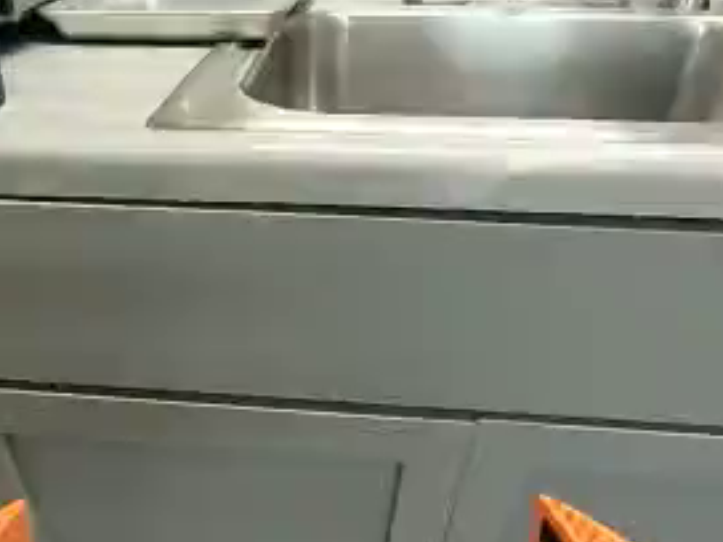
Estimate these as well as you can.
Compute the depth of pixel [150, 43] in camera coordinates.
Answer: 62.2 cm
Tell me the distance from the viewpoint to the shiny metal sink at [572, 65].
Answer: 83.3 cm
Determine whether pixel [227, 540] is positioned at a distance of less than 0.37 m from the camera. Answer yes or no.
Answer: No
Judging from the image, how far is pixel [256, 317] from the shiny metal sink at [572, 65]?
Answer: 56.1 cm
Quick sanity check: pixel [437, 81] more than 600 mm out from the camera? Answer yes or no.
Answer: Yes
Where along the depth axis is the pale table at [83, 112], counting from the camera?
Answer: 43.8 cm
